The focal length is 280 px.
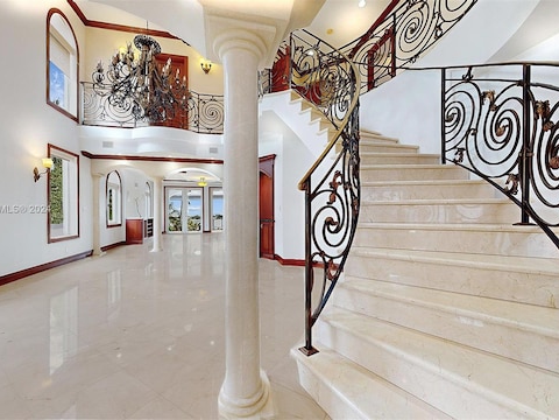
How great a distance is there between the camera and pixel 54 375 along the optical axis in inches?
73.6

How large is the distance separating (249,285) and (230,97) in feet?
3.47

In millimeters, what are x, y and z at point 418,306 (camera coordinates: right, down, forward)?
(786, 543, 1600)

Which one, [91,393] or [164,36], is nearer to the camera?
[91,393]

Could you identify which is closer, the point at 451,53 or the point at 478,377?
the point at 478,377

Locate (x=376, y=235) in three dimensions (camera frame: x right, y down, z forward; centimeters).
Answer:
(77, 20, 223)

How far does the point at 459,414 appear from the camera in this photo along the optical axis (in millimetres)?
1206

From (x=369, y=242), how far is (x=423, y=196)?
773 millimetres

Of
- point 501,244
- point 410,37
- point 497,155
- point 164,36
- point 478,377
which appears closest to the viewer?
point 478,377

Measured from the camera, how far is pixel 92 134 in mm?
6415

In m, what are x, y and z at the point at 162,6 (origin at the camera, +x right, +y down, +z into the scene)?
(-0.63, -1.09, 1.49)

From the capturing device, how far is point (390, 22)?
225 inches

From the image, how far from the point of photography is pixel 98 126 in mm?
6460

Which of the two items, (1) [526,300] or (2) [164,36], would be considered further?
(2) [164,36]

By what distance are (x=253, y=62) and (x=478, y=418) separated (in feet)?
6.52

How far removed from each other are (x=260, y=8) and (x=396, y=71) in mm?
4132

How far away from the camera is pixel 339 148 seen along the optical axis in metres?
3.41

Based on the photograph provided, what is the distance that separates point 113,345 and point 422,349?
2304 millimetres

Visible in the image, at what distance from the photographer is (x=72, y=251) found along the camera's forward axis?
19.7ft

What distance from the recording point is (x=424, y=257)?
5.97 feet

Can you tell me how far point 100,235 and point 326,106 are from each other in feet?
21.6

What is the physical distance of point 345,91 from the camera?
13.7ft

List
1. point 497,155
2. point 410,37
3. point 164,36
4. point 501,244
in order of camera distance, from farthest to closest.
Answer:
point 164,36
point 410,37
point 497,155
point 501,244
